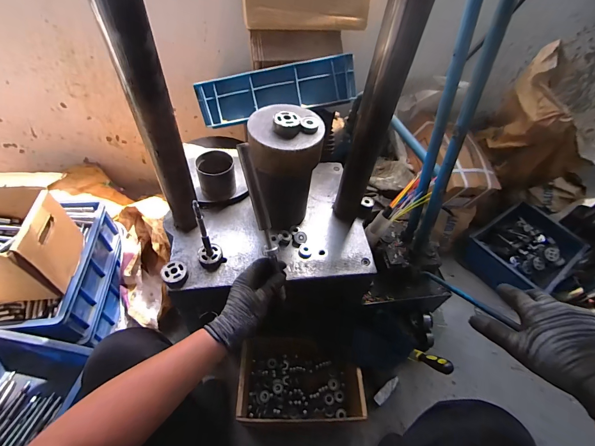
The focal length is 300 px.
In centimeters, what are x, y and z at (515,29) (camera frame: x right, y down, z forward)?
(75.3, -67.1, 103.1)

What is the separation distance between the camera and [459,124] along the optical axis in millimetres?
557

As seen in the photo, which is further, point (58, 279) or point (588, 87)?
point (588, 87)

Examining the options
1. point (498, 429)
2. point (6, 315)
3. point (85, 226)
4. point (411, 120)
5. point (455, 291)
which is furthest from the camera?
point (411, 120)

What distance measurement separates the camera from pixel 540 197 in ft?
4.06

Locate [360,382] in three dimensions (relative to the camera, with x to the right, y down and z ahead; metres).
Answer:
(0.155, 0.393, 0.735)

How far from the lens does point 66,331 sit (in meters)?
0.76

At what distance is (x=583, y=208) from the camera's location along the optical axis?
1212 mm

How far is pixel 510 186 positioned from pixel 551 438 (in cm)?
81.3

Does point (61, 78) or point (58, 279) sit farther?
point (61, 78)

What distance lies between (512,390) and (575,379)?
0.75m

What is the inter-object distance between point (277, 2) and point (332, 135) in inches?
15.83

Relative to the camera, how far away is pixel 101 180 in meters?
1.10

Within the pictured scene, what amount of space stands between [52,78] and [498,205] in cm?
164.3

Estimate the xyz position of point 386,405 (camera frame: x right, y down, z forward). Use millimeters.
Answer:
(254, 522, 853)

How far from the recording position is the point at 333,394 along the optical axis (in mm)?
850

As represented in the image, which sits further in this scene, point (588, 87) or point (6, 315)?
point (588, 87)

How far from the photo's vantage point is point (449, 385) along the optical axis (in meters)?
0.93

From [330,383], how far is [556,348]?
2.147ft

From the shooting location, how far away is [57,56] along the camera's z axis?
882 millimetres

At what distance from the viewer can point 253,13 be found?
0.70m

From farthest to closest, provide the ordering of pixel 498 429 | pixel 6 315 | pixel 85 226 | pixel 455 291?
pixel 85 226 → pixel 6 315 → pixel 455 291 → pixel 498 429

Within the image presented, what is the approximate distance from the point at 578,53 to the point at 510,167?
510 mm
